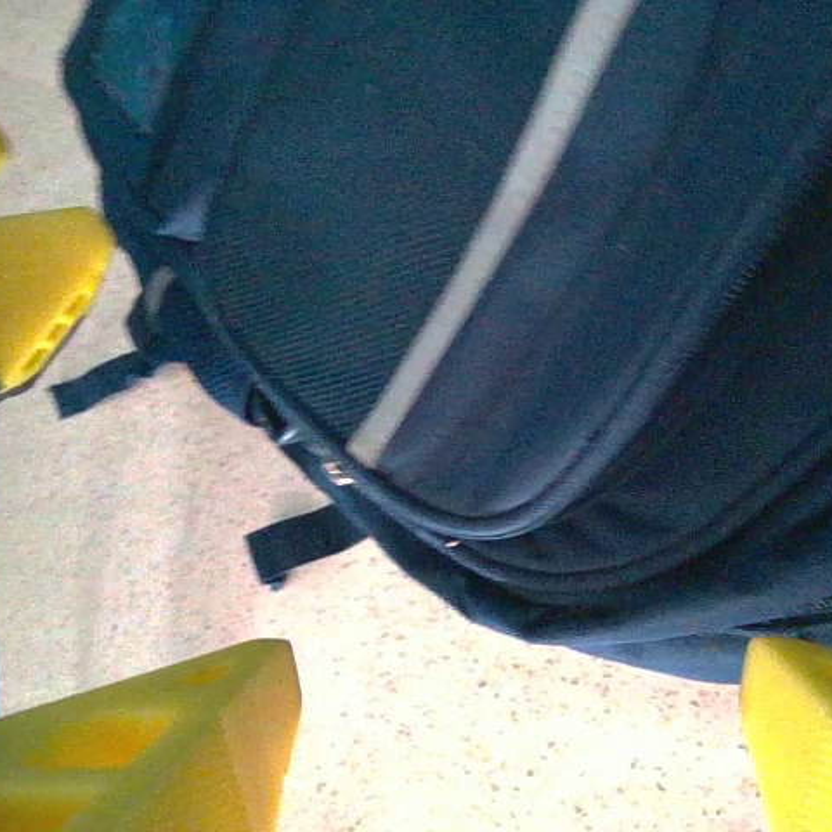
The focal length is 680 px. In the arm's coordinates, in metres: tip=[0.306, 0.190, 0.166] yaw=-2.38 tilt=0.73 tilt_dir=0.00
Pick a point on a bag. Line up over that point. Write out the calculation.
Bag: pixel (642, 312)
Going straight down, the gripper lands at: (701, 574)
Error right in the picture: about -0.005 m
Error up in the picture: about 0.060 m
Picture right, in the arm's axes = (cos(yaw), sin(yaw)) = (cos(-2.38), sin(-2.38)) = (-0.724, -0.690)
Picture up, in the arm's axes = (-sin(yaw), cos(yaw)) = (0.690, -0.724)
Move = error right * picture right + error up * picture up = -0.005 * (-0.724, -0.690) + 0.060 * (0.690, -0.724) = (0.045, -0.040) m
New position = tip + move = (0.306, 0.190) + (0.045, -0.040) = (0.351, 0.150) m
Distance to move = sqrt(0.045^2 + (-0.040)^2) = 0.060 m
Lined up before moving (within 0.02 m)? 0.060 >= 0.02, so no
